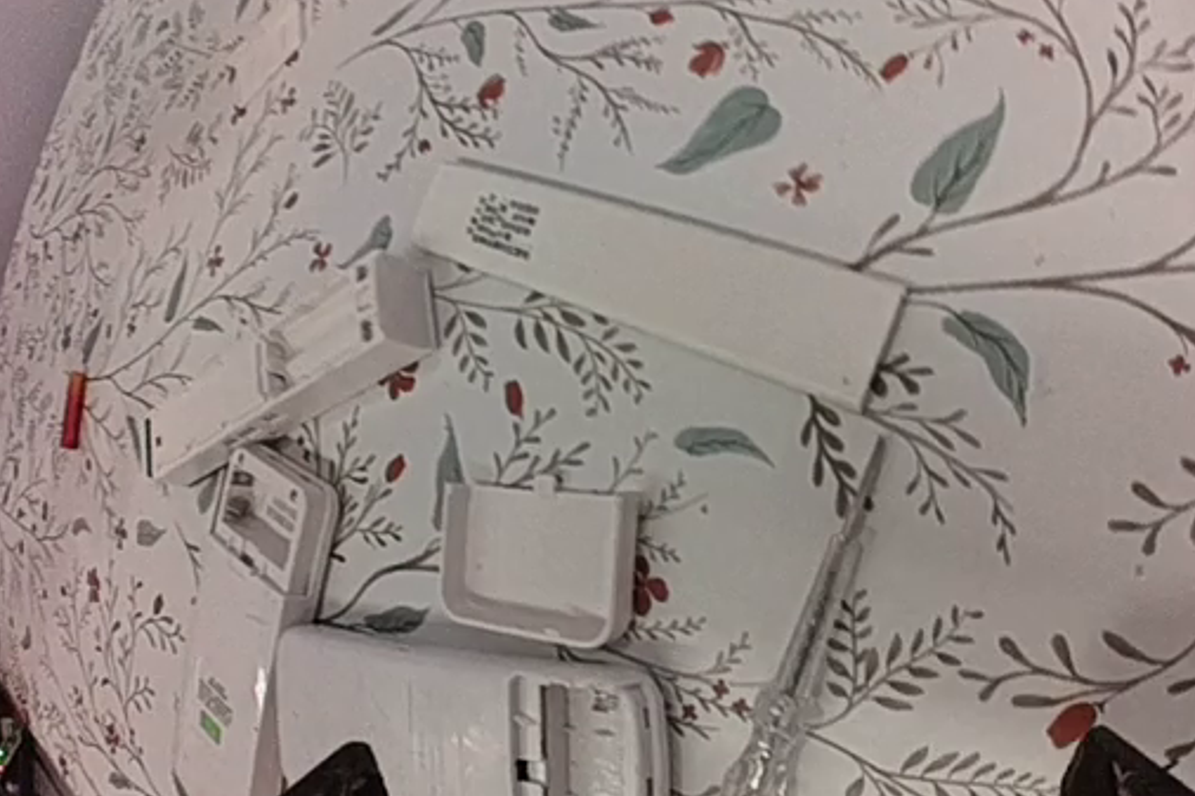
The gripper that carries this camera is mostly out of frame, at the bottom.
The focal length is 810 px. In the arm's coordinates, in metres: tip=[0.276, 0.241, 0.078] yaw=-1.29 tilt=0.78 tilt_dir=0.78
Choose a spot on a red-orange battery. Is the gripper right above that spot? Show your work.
Red-orange battery: at (79, 376)
Going straight down, the gripper lands at: (874, 695)
Error right in the picture: about -0.416 m
Error up in the picture: about 0.116 m
Picture right, in the arm's axes = (cos(yaw), sin(yaw)) = (cos(-1.29), sin(-1.29)) = (0.277, -0.961)
Picture up, in the arm's axes = (-sin(yaw), cos(yaw)) = (0.961, 0.277)
Move = error right * picture right + error up * picture up = -0.416 * (0.277, -0.961) + 0.116 * (0.961, 0.277) = (-0.004, 0.432) m
Target = tip + move = (0.276, 0.241) + (-0.004, 0.432) = (0.272, 0.673) m
Length of the move = sqrt((-0.004)^2 + 0.432^2) = 0.432 m
Lined up (within 0.02 m)? 0.432 >= 0.02, so no
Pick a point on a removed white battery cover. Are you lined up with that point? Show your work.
Removed white battery cover: at (534, 558)
Going straight down, the gripper lands at: (874, 695)
Error right in the picture: about -0.084 m
Error up in the picture: about 0.030 m
Picture right, in the arm's axes = (cos(yaw), sin(yaw)) = (cos(-1.29), sin(-1.29)) = (0.277, -0.961)
Picture up, in the arm's axes = (-sin(yaw), cos(yaw)) = (0.961, 0.277)
Move = error right * picture right + error up * picture up = -0.084 * (0.277, -0.961) + 0.030 * (0.961, 0.277) = (0.006, 0.089) m
Target = tip + move = (0.276, 0.241) + (0.006, 0.089) = (0.282, 0.330) m
Length of the move = sqrt(0.006^2 + 0.089^2) = 0.089 m
Lined up (within 0.02 m)? 0.089 >= 0.02, so no
